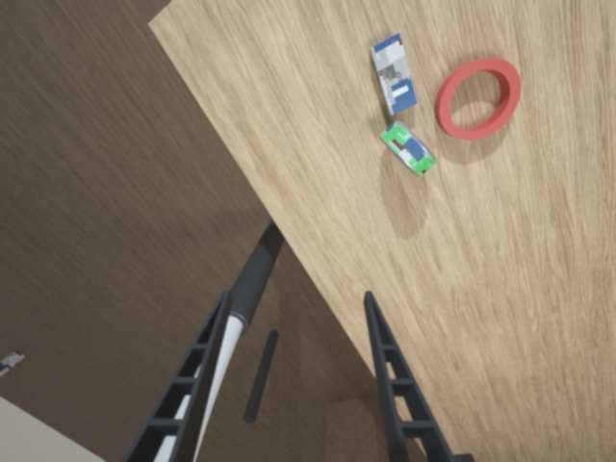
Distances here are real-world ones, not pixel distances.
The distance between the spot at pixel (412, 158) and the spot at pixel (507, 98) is 160 mm.
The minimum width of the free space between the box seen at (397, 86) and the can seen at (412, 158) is 11 mm.
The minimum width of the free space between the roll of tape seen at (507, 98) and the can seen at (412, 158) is 37 mm.
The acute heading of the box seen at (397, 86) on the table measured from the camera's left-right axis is 64°.
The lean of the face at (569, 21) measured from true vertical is 90°.
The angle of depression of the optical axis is 61°.
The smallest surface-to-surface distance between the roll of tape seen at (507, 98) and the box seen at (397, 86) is 29 mm.
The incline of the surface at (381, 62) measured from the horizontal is 1°.
